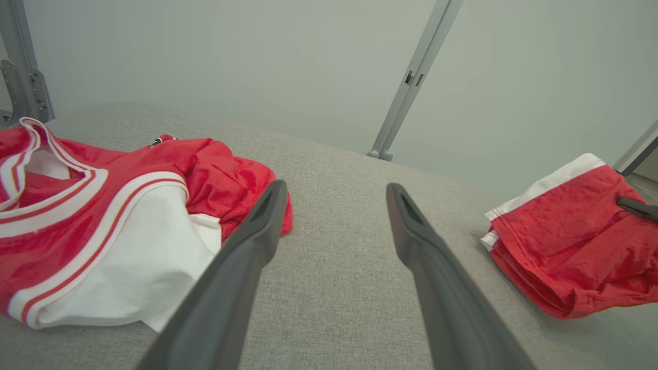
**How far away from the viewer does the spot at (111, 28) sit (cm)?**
Close to 55.6 centimeters.

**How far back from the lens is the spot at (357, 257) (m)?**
I'd estimate 0.253 meters.

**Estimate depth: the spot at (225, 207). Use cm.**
Its depth is about 21.2 centimeters.

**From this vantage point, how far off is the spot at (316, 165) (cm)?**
Maybe 37.1 centimeters.

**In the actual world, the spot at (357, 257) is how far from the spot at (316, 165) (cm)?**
Just about 16.1 centimeters.

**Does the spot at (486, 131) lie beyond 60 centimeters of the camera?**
yes

